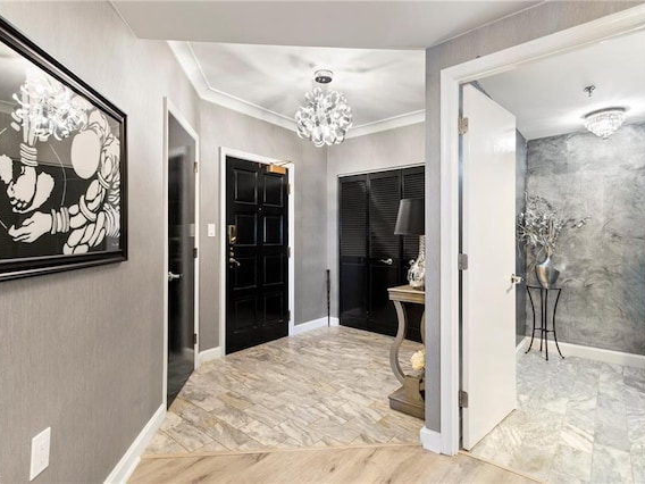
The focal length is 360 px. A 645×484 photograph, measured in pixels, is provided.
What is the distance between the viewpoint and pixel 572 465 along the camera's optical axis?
1.95 meters

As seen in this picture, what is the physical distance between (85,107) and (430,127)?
5.55 feet

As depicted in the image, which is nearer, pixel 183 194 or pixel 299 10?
pixel 299 10

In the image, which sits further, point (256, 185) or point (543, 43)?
point (256, 185)

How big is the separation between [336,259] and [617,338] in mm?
3095

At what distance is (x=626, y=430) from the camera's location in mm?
2299

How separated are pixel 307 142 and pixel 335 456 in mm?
3641

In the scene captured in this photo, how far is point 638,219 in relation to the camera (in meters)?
3.39

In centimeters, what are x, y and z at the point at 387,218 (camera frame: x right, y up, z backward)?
(80, 29, -446)

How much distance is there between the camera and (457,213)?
2010mm

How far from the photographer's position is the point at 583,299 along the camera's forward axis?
3.71m

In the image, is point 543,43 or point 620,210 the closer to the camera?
point 543,43

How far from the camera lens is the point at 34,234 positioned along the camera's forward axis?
1196 millimetres

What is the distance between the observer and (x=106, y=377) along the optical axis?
66.1 inches

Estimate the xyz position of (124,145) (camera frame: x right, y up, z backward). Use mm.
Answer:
(-986, 478, -1802)

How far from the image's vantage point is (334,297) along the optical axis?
4.98m

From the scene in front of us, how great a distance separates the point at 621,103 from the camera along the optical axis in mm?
3003

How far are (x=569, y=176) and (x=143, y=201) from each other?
3961 mm

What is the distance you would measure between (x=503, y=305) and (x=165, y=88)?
267 centimetres

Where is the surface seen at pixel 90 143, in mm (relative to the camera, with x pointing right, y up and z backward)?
(-962, 407, -1500)

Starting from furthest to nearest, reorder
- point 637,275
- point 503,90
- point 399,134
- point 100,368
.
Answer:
point 399,134 → point 637,275 → point 503,90 → point 100,368

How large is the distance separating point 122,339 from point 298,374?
5.68 feet

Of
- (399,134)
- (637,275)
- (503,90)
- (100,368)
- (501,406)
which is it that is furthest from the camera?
(399,134)
